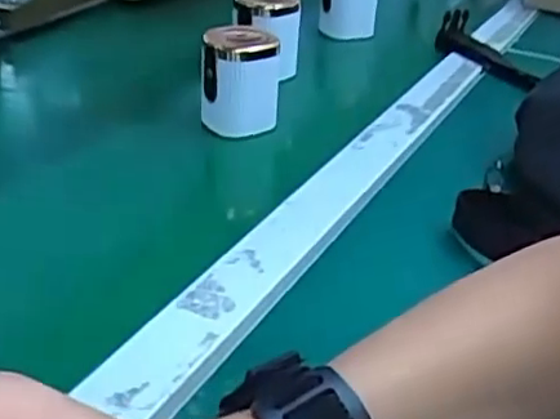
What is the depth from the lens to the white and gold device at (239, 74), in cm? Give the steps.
Edges: (239, 25), (239, 138)
Actual span parallel to the image plane ≈ 8.7 cm
Span in pixels = 138 - 25 = 113 px
Focal length ≈ 770 px
Distance = focal length × actual span / span in pixels = 770 × 8.7 / 113 = 59.3 cm
